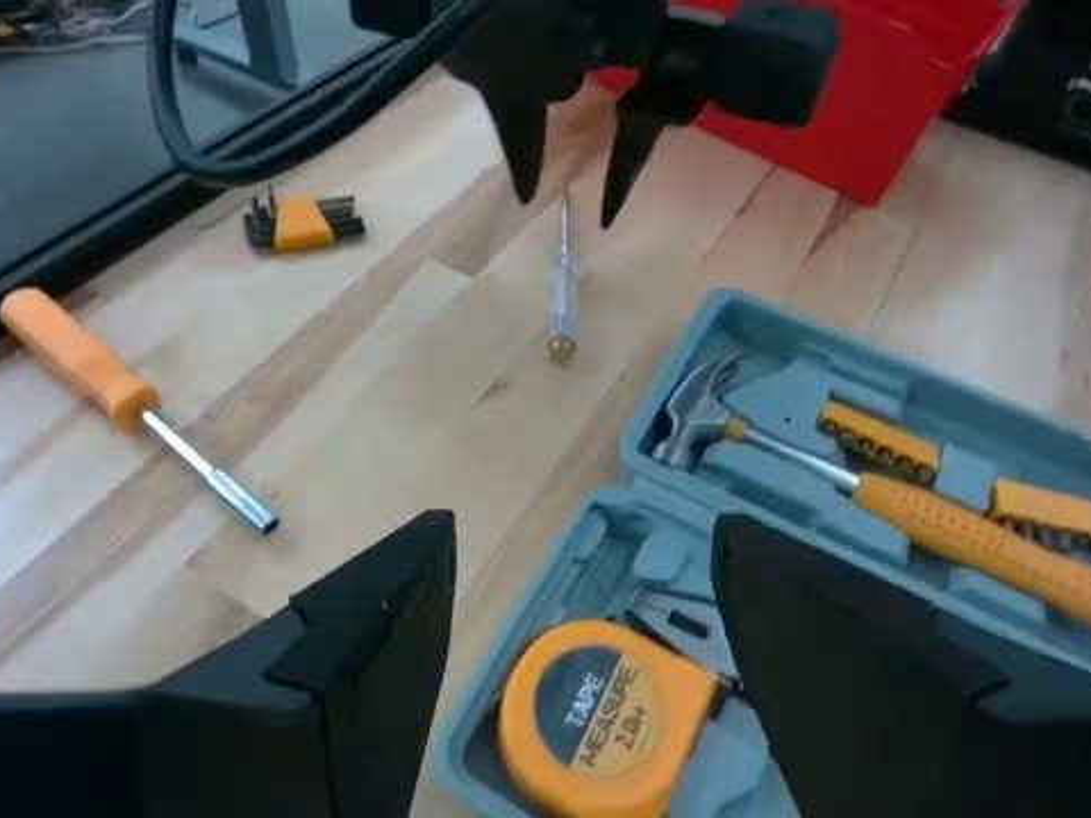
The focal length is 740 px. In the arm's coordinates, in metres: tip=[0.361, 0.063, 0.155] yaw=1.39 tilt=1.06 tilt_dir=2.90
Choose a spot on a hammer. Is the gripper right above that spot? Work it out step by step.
Hammer: pixel (1087, 591)
Spot straight below the gripper: (521, 782)
Gap right in the image ≈ 0.210 m
Gap up in the image ≈ 0.070 m
Image right, in the arm's axes = (cos(yaw), sin(yaw)) = (cos(1.39), sin(1.39)) = (0.180, 0.984)
Image up, in the arm's axes = (-sin(yaw), cos(yaw)) = (-0.984, 0.180)
Move = gap right × image right + gap up × image up = 0.210 × (0.180, 0.984) + 0.070 × (-0.984, 0.180) = (-0.031, 0.219) m
Goal = tip + move = (0.361, 0.063) + (-0.031, 0.219) = (0.330, 0.282) m
Distance to move = √((-0.031)² + 0.219²) = 0.221 m
Lined up (within 0.02 m)? 0.221 ≥ 0.02, so no
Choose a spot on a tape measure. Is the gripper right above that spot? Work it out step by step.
Tape measure: pixel (608, 700)
Spot straight below the gripper: (521, 782)
Gap right in the image ≈ 0.026 m
Gap up in the image ≈ 0.024 m
Image right, in the arm's axes = (cos(yaw), sin(yaw)) = (cos(1.39), sin(1.39)) = (0.180, 0.984)
Image up, in the arm's axes = (-sin(yaw), cos(yaw)) = (-0.984, 0.180)
Move = gap right × image right + gap up × image up = 0.026 × (0.180, 0.984) + 0.024 × (-0.984, 0.180) = (-0.019, 0.030) m
Goal = tip + move = (0.361, 0.063) + (-0.019, 0.030) = (0.342, 0.093) m
Distance to move = √((-0.019)² + 0.030²) = 0.036 m
Lined up (within 0.02 m)? 0.036 ≥ 0.02, so no
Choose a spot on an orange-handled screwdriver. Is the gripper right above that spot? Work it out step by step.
Orange-handled screwdriver: pixel (73, 353)
Spot straight below the gripper: (521, 782)
Gap right in the image ≈ -0.189 m
Gap up in the image ≈ 0.162 m
Image right, in the arm's axes = (cos(yaw), sin(yaw)) = (cos(1.39), sin(1.39)) = (0.180, 0.984)
Image up, in the arm's axes = (-sin(yaw), cos(yaw)) = (-0.984, 0.180)
Move = gap right × image right + gap up × image up = -0.189 × (0.180, 0.984) + 0.162 × (-0.984, 0.180) = (-0.193, -0.157) m
Goal = tip + move = (0.361, 0.063) + (-0.193, -0.157) = (0.168, -0.094) m
Distance to move = √((-0.193)² + (-0.157)²) = 0.249 m
Lined up (within 0.02 m)? 0.249 ≥ 0.02, so no
